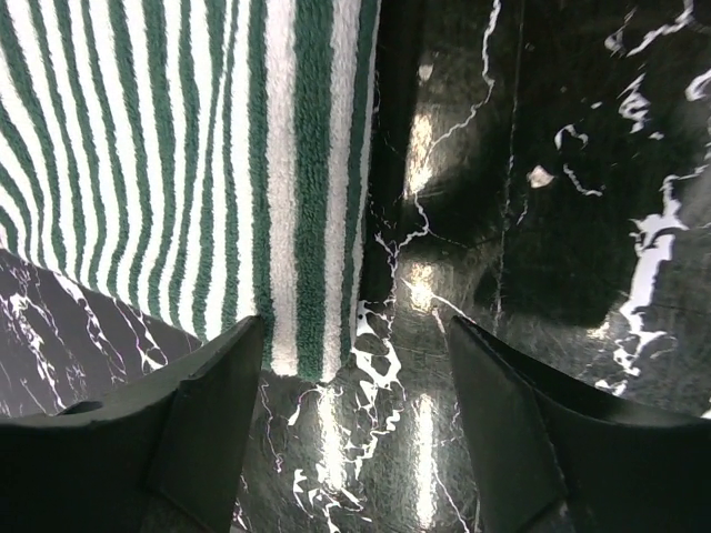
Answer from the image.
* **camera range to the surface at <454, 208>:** 15.0 cm
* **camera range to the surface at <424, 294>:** 16.9 cm
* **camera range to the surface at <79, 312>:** 29.2 cm
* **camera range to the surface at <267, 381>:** 23.2 cm
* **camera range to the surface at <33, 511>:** 4.9 cm
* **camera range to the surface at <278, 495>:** 27.1 cm
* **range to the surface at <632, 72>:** 11.4 cm
